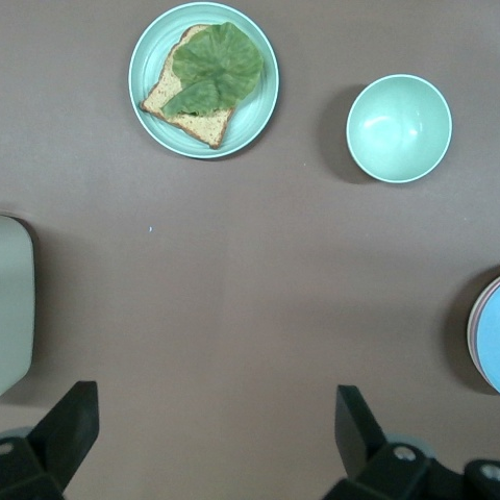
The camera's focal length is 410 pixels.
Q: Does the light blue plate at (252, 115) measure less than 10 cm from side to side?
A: No.
